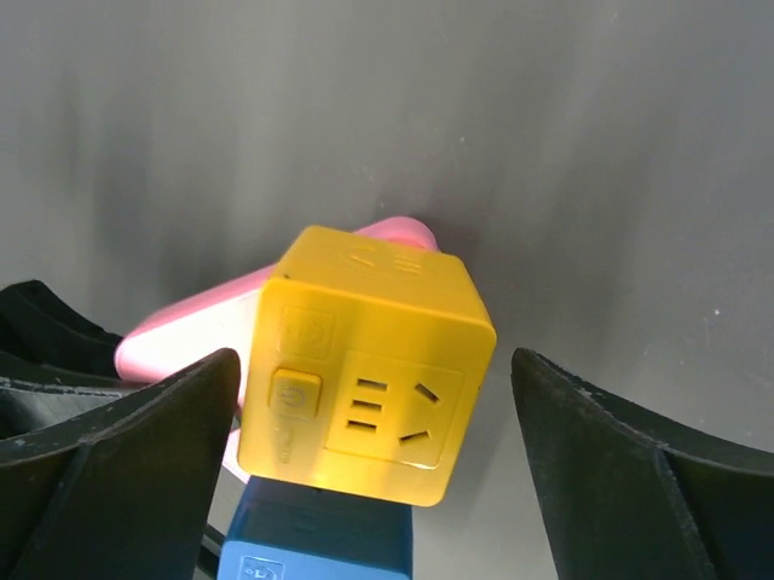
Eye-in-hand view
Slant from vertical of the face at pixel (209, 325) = 70°
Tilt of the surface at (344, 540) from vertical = 6°
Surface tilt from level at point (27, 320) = 30°
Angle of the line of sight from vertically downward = 29°
